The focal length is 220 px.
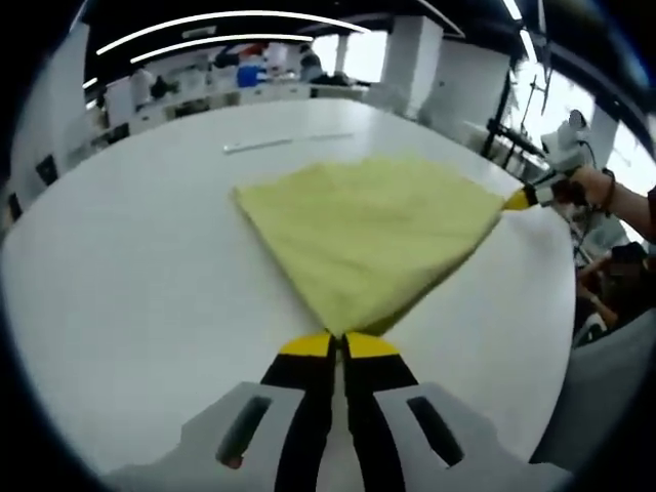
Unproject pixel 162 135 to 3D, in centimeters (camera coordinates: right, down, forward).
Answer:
(-51.4, -31.1, 43.3)

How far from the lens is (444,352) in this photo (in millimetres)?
126

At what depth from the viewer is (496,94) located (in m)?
2.645

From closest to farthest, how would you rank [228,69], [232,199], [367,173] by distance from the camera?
[232,199] → [367,173] → [228,69]

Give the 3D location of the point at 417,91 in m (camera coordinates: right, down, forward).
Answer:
(1.598, -2.940, 3.345)

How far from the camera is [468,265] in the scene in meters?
0.192

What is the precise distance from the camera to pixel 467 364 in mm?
117

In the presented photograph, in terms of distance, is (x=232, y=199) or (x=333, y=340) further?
(x=232, y=199)

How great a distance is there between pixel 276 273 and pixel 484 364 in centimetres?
17.7

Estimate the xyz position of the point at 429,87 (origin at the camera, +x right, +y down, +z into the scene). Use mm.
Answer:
(1926, -3162, 3373)

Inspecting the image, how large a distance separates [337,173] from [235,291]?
0.637 feet

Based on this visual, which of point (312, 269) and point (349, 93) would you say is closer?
point (312, 269)

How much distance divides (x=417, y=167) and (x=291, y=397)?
1.201 feet

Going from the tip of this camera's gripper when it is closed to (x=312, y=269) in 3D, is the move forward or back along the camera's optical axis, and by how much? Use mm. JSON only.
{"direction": "forward", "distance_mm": 27}

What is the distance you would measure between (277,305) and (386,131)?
0.552 m

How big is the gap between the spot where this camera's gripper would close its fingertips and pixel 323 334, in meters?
0.018

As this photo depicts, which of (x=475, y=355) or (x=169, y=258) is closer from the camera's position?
(x=475, y=355)

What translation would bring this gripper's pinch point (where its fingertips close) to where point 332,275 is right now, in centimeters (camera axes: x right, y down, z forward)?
(0.0, -2.7, 2.5)

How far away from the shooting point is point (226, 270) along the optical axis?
0.513 feet

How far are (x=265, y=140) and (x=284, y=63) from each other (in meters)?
5.745

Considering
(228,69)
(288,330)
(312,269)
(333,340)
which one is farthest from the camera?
(228,69)

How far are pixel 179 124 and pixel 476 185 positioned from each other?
86.9cm

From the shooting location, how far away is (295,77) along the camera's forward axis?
4.124m

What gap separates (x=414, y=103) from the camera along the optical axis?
3.487m

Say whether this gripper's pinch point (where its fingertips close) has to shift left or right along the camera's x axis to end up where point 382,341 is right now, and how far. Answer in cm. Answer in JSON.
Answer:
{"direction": "right", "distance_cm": 2.5}

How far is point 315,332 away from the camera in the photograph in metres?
0.132

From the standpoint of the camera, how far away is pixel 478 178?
1.286 feet
